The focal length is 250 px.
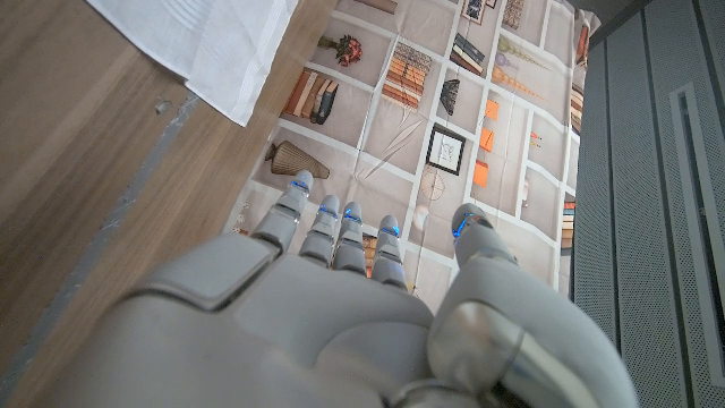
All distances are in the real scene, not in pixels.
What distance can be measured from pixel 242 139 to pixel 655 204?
66.54 inches

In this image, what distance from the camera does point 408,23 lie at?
71.4 centimetres

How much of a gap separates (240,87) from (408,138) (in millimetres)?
398

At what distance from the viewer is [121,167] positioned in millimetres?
205

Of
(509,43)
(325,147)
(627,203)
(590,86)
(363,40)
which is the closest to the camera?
(325,147)

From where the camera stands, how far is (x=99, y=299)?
0.234 metres

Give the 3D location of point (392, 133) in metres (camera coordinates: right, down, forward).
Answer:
(0.062, -0.182, 0.620)

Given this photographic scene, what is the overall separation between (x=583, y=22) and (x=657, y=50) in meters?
0.912

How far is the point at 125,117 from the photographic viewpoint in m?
0.191

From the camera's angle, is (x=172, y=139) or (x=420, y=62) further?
(x=420, y=62)

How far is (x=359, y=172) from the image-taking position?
57.5 centimetres

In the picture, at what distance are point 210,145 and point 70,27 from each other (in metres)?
0.190

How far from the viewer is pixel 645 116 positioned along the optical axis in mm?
1307

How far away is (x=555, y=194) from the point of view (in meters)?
0.728

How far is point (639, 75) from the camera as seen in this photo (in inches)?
55.09

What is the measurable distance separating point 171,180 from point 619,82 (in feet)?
7.269

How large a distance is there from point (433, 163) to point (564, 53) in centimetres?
67.5

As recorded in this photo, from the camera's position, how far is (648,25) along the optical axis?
144.6 cm

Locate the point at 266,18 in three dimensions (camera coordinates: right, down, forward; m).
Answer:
(-0.137, -0.245, 0.343)

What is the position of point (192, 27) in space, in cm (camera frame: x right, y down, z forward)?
(-15.4, -15.0, 22.1)

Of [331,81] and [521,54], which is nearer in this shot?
[331,81]

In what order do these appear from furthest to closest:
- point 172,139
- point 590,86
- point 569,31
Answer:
point 590,86, point 569,31, point 172,139

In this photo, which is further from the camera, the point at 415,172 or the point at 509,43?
the point at 509,43
